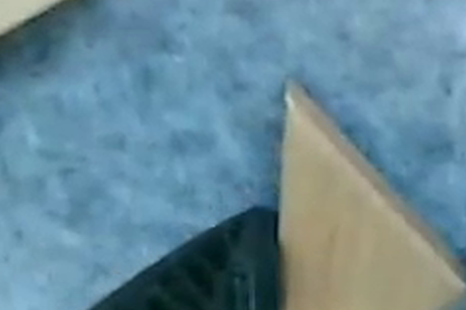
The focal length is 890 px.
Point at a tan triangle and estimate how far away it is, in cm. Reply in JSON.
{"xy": [350, 267], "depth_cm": 10.9}
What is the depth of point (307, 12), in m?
0.105
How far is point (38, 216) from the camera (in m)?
0.117
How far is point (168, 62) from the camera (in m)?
0.108
